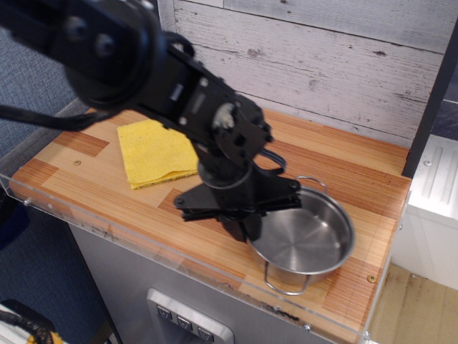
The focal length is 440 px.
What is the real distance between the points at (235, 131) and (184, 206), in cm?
11.3
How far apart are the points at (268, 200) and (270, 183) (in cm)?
1.4
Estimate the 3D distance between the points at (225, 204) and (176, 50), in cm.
16.2
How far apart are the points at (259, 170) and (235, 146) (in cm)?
9.0
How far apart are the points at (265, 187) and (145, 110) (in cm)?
16.0
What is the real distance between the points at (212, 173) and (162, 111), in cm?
10.1
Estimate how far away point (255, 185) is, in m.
0.346
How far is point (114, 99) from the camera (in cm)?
17.7
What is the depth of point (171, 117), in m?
0.218
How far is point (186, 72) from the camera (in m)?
0.210
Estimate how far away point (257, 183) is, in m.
0.346
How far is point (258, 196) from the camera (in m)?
0.340
